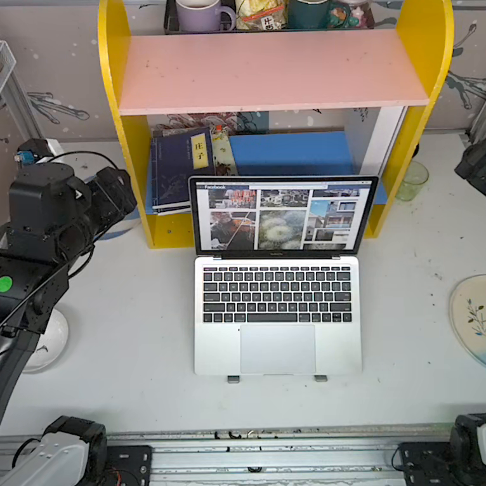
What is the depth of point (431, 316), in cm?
91.3
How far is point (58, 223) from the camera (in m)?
0.491
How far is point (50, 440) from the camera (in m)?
0.619
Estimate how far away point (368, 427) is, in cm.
81.4
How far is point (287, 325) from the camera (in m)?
0.842
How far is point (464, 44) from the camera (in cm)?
110.1
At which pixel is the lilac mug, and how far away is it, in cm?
(199, 9), 82.4 cm
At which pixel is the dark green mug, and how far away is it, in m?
(309, 2), 0.809 m
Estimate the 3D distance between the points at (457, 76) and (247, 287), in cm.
78.1
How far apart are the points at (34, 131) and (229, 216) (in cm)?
71.0
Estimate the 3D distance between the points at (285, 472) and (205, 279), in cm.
33.9
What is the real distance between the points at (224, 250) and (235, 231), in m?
0.058
